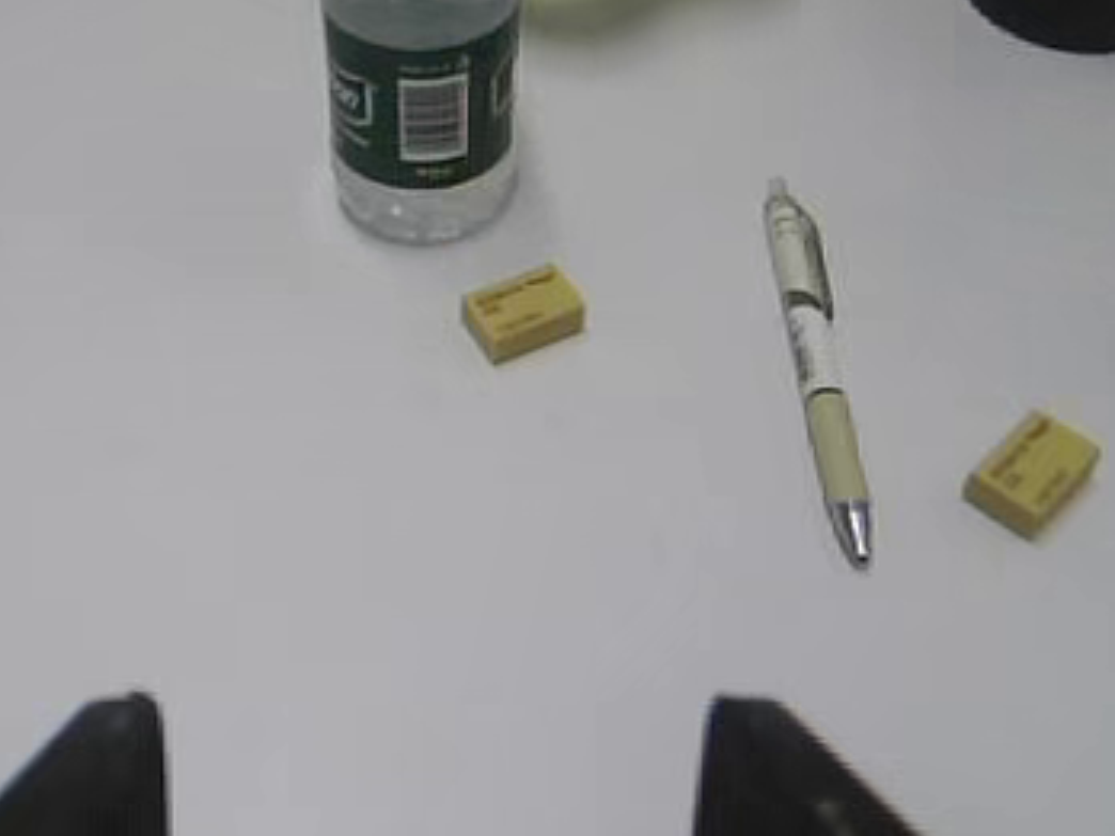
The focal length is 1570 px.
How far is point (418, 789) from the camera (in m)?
0.375
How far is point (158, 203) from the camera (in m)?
0.519
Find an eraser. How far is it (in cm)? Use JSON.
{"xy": [1026, 478], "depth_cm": 41.9}
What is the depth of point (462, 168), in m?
0.478
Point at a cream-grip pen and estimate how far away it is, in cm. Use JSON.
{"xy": [792, 235], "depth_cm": 48.7}
